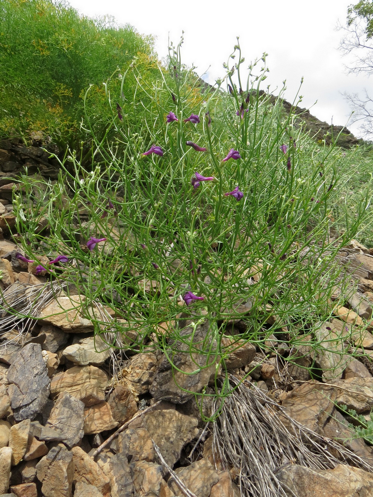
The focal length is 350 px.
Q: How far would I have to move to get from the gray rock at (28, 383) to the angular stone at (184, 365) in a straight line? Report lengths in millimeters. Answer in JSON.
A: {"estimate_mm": 178}
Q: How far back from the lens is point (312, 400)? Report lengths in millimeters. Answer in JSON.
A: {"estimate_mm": 448}
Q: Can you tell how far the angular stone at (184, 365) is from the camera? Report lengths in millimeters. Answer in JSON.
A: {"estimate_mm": 436}
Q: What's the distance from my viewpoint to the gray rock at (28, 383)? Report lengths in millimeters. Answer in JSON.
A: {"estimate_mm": 372}
